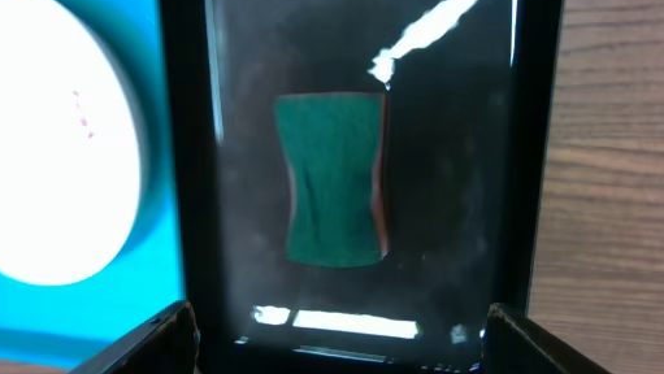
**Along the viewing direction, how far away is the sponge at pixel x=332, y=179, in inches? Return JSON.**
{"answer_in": 10}

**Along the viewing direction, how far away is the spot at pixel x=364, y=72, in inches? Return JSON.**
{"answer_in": 9}

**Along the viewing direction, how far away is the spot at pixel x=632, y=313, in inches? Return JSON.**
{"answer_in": 9}

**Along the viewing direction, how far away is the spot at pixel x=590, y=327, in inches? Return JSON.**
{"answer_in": 10}

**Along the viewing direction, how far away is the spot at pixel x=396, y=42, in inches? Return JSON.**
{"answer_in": 9}

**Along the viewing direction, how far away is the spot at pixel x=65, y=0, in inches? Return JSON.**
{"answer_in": 10}

